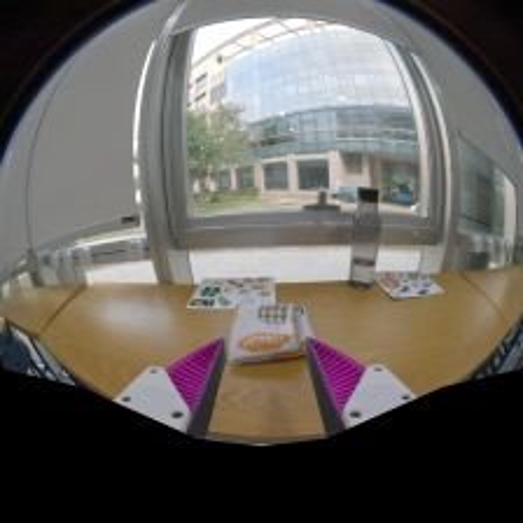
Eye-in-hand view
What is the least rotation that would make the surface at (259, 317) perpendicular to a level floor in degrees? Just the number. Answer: 87
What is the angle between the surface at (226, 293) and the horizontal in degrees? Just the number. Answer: 2
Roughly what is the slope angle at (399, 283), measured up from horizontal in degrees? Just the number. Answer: 0
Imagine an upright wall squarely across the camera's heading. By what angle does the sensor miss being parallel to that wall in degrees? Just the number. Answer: 23
